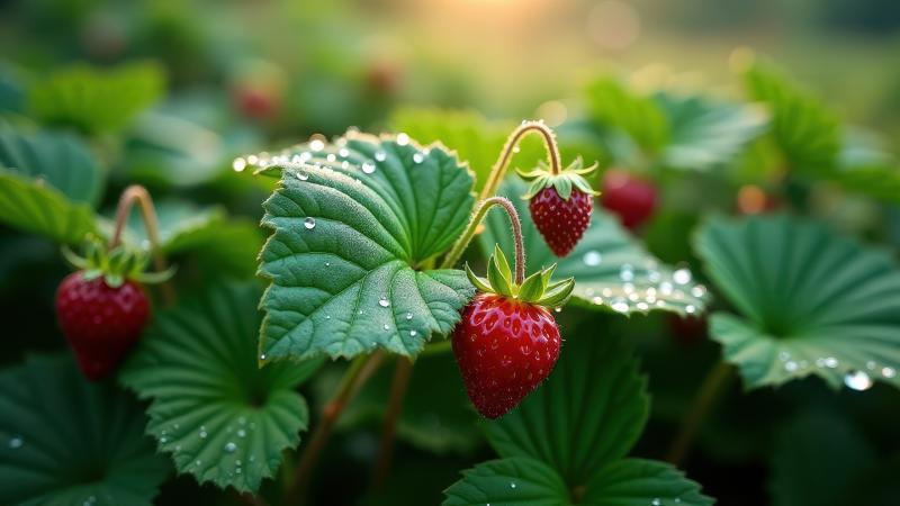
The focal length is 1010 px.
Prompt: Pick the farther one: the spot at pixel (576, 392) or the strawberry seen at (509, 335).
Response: The spot at pixel (576, 392)

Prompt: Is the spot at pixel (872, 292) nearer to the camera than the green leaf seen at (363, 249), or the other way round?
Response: The green leaf seen at (363, 249)

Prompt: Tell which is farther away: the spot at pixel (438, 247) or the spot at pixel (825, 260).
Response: The spot at pixel (825, 260)

